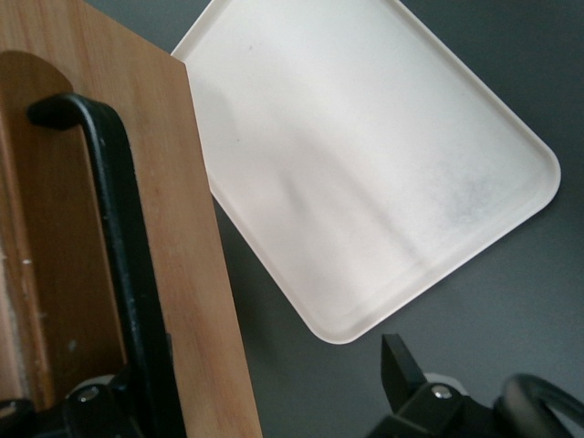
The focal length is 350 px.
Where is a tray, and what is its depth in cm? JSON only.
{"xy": [368, 166], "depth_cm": 34.6}
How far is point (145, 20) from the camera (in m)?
0.439
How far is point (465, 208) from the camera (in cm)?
31.5
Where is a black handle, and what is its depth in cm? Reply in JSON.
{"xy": [61, 111], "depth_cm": 12.8}
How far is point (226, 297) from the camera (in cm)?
21.1
